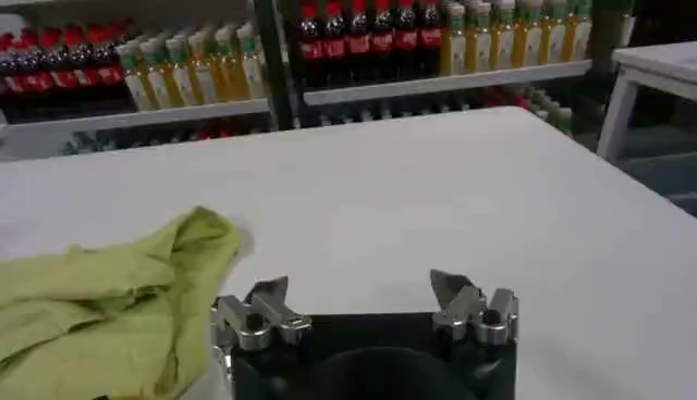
How far is it from the surface at (171,105) over to the surface at (589,340)?
=> 122.4 cm
So how far away from us is the surface at (112,72) in this picture?
=> 107.9 cm
Say the depth of the surface at (171,105).
=> 113.3 cm
